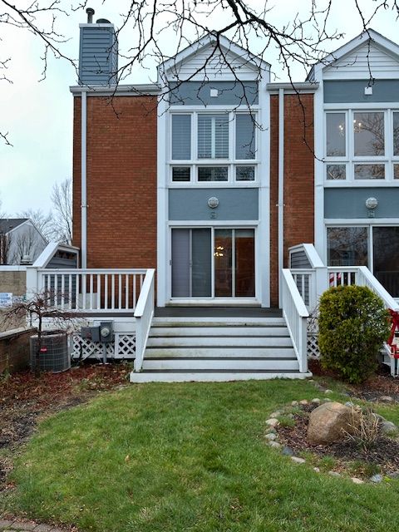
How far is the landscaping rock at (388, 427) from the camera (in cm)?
430.5
